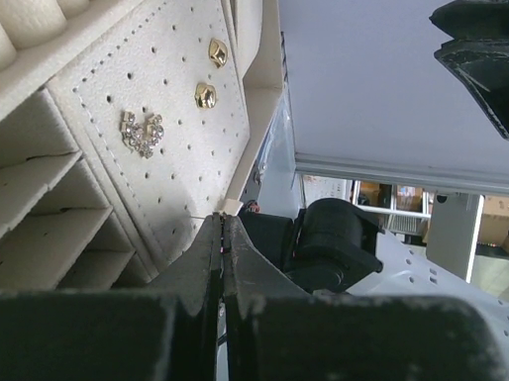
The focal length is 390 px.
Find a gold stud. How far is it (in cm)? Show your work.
Position in the image: (217, 47)
Opposite edges: (218, 41), (218, 67)
Apparent size = 67 - 41 = 26 px
True size ~ 1.1 cm
Distance = focal length * true size / apparent size = 390 * 1.1 / 26 = 16.5 cm
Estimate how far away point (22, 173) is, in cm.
9.6
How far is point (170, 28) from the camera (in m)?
0.13
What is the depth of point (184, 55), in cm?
14.2
